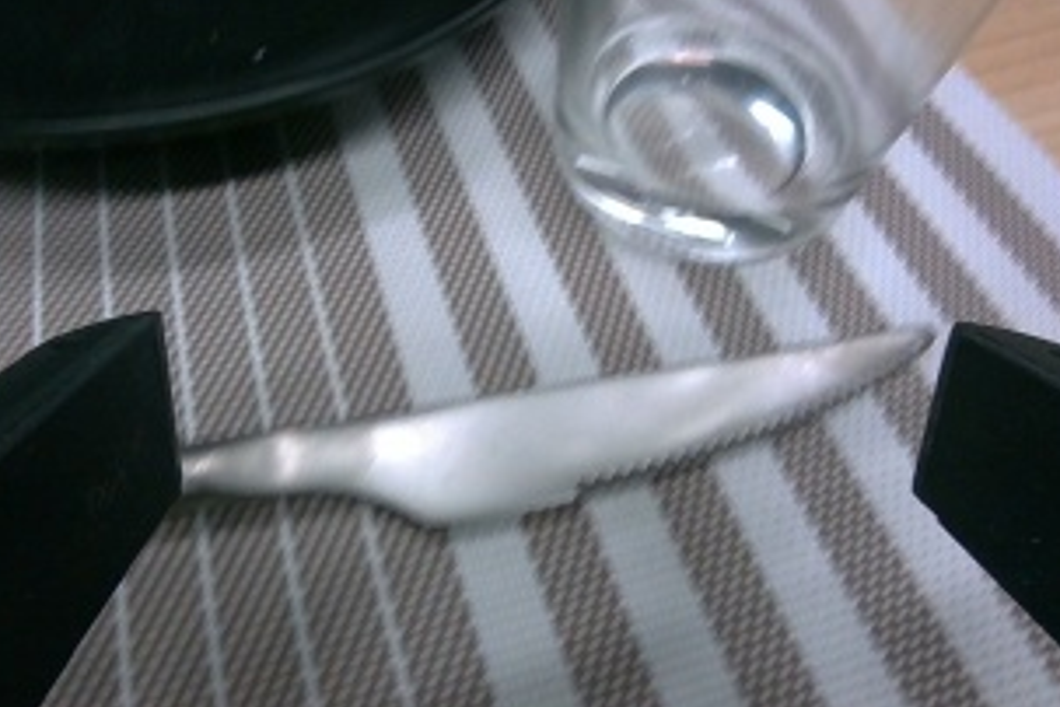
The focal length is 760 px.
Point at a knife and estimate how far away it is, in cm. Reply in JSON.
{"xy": [488, 460], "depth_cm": 12.4}
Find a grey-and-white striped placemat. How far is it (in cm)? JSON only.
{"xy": [358, 246], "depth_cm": 15.1}
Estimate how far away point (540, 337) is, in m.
0.141
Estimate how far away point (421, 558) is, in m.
0.119
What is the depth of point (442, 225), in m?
0.155
